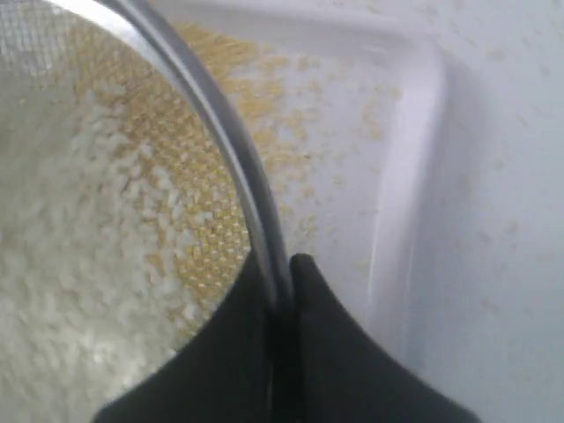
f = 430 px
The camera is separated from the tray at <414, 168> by 8.0 in.
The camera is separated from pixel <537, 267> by 8.1 in.
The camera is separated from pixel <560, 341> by 8.1 in.
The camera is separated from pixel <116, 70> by 4.6 in.
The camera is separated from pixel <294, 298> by 3.7 in.
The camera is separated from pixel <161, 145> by 4.9 in.
